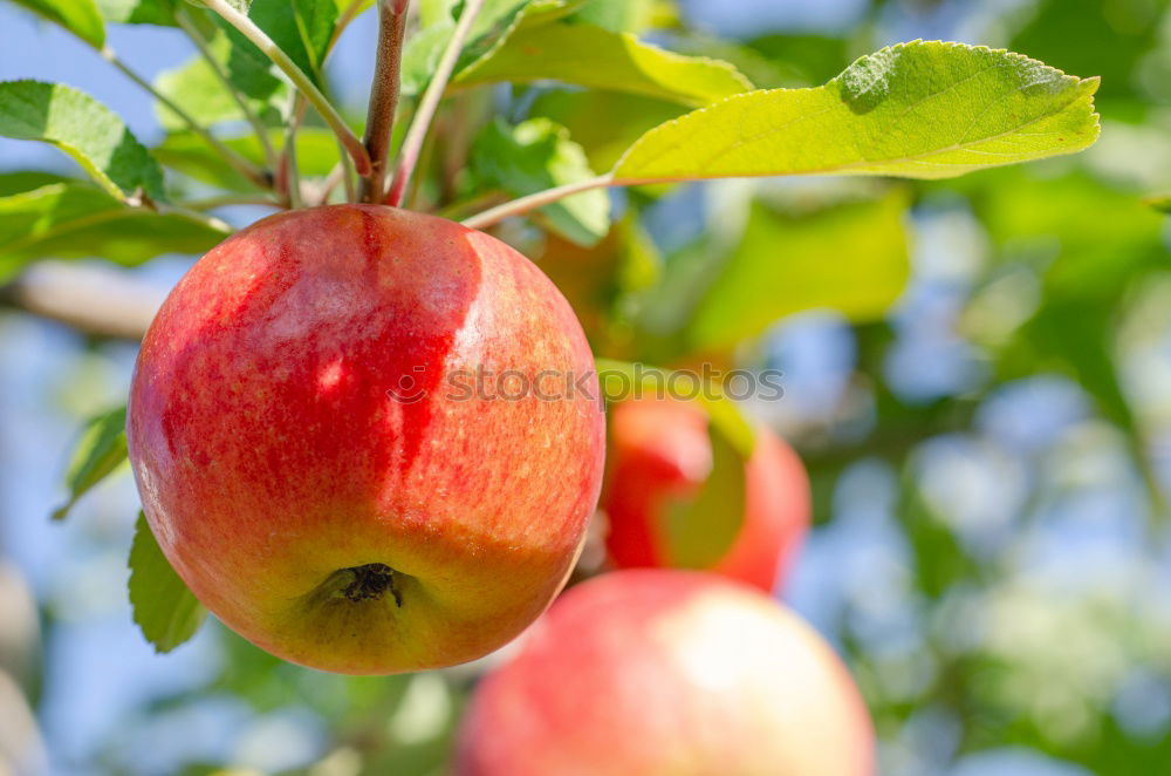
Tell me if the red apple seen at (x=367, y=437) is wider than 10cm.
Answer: No.
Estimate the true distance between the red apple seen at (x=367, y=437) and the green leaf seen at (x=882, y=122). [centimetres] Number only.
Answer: 9.6
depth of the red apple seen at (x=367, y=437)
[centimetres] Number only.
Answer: 26.8
